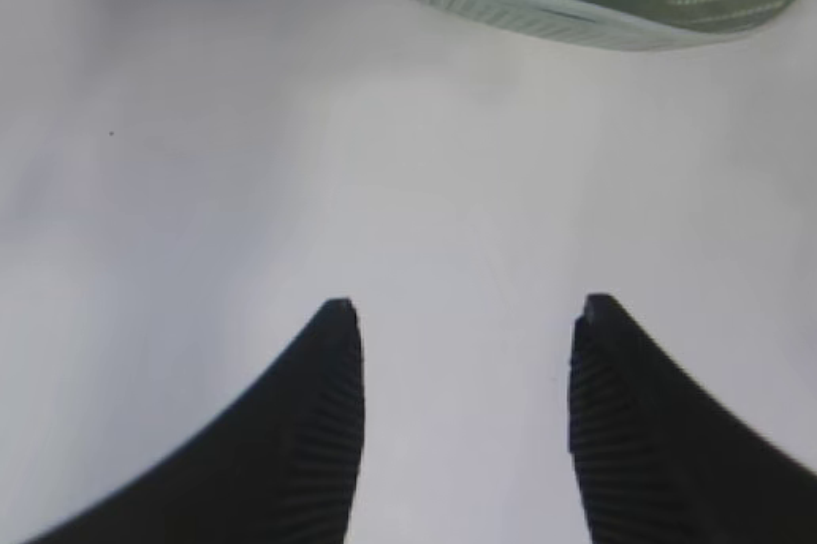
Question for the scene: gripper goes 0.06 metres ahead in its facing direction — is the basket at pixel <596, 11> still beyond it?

Yes

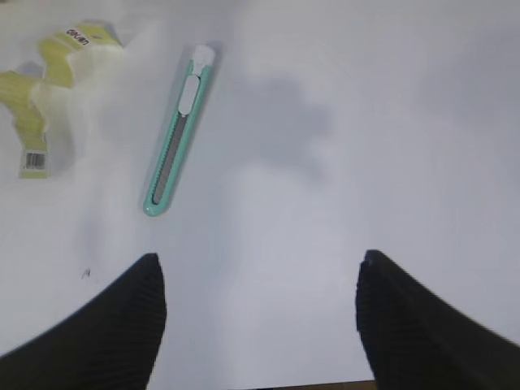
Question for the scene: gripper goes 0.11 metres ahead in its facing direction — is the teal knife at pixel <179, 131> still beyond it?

Yes

